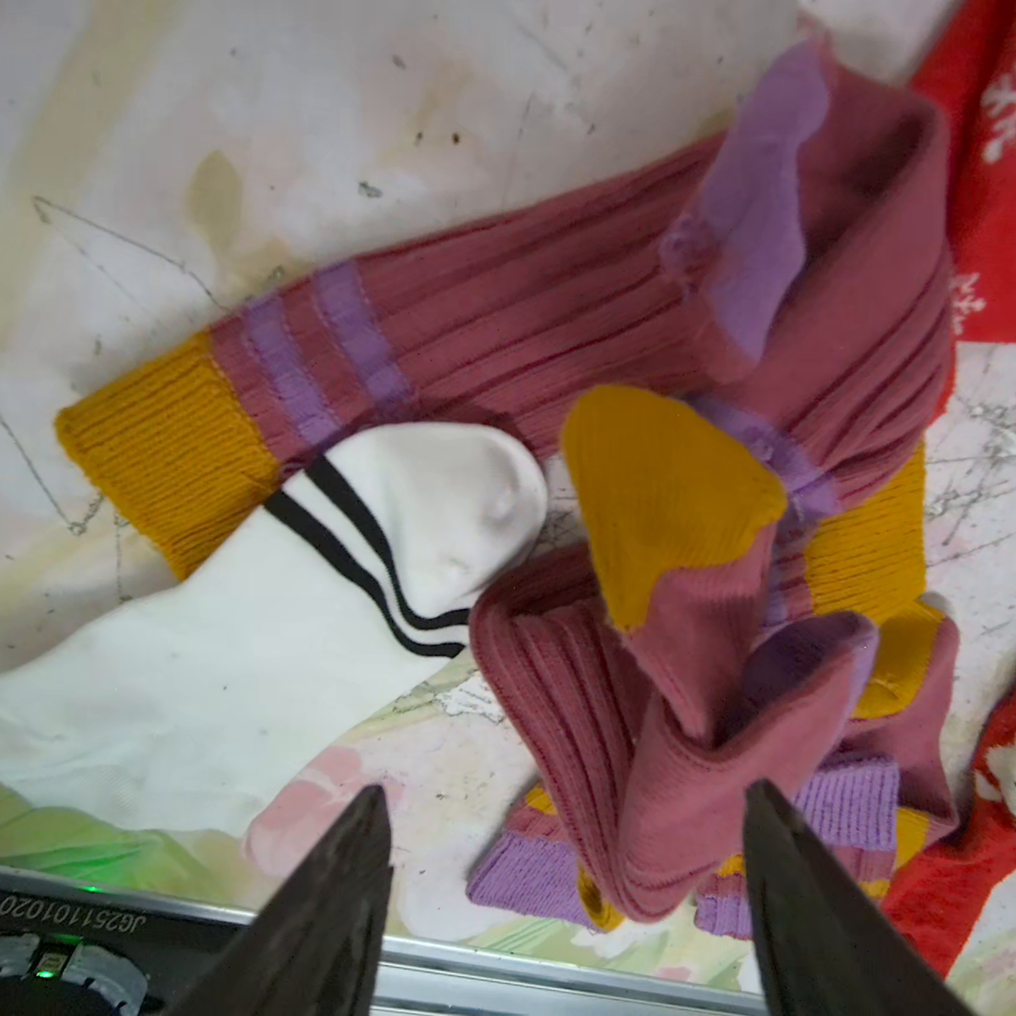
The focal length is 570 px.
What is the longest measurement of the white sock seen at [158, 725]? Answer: 18.9 cm
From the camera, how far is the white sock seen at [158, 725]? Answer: 17.7 cm
